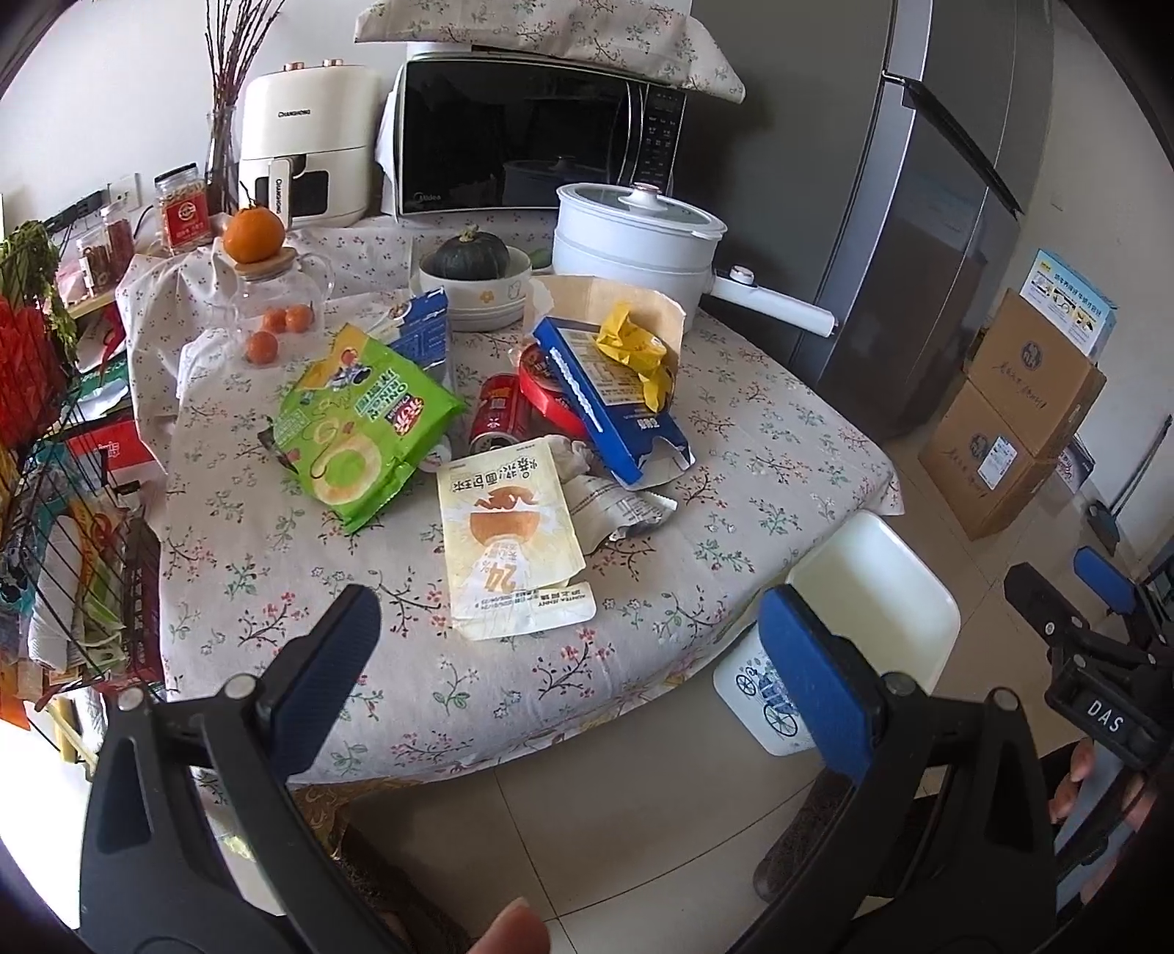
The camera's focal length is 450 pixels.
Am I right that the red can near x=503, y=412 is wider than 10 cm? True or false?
False.

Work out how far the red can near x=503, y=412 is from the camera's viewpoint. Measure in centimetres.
37.2 cm.

